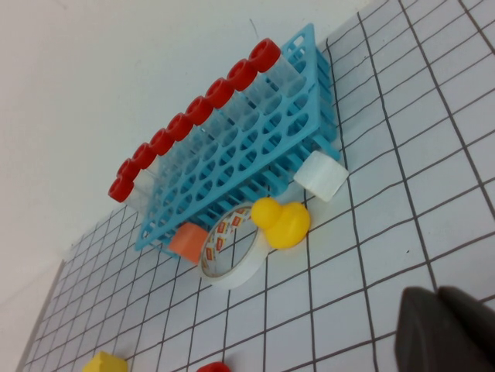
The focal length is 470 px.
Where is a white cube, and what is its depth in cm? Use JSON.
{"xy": [320, 174], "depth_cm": 38.8}
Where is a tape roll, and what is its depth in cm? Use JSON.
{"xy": [227, 278], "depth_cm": 41.3}
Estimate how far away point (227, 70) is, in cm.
60.2
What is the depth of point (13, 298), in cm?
89.0
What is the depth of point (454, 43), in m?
0.401
